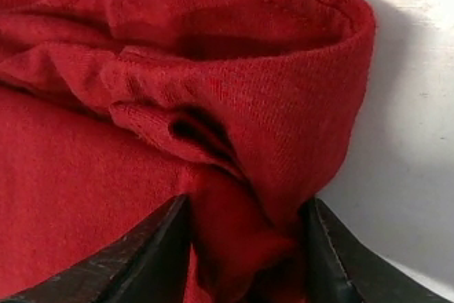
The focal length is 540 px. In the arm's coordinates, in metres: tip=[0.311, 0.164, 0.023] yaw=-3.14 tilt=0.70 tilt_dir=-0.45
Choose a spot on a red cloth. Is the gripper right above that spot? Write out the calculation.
Red cloth: pixel (125, 62)
Spot straight below the gripper: (266, 191)
Offset right in the image ~ -0.030 m
Offset up in the image ~ 0.039 m
Image right, in the arm's axes = (cos(yaw), sin(yaw)) = (cos(-3.14), sin(-3.14)) = (-1.000, -0.002)
Image up, in the arm's axes = (-sin(yaw), cos(yaw)) = (0.002, -1.000)
Move = offset right * image right + offset up * image up = -0.030 * (-1.000, -0.002) + 0.039 * (0.002, -1.000) = (0.030, -0.039) m
Goal = tip + move = (0.311, 0.164) + (0.030, -0.039) = (0.341, 0.125) m
Distance to move = sqrt(0.030**2 + (-0.039)**2) = 0.049 m
Lined up (within 0.02 m)? 0.049 >= 0.02, so no
